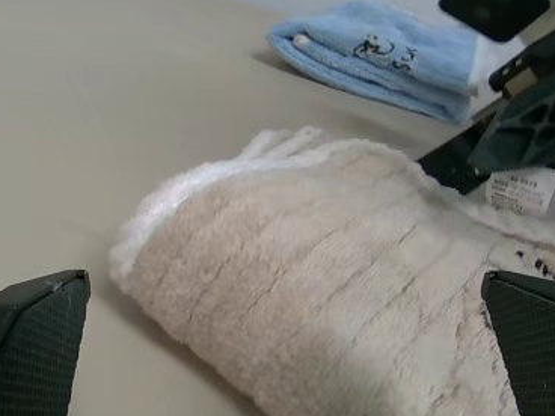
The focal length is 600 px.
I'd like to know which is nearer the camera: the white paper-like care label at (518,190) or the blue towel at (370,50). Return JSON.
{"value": "white paper-like care label"}

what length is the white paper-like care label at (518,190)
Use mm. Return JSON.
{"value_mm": 27}

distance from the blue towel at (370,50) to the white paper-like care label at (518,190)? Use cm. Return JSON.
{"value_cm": 21.0}

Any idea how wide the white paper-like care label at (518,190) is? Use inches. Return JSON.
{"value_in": 0.7}

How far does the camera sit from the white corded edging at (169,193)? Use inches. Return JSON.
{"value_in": 6.8}

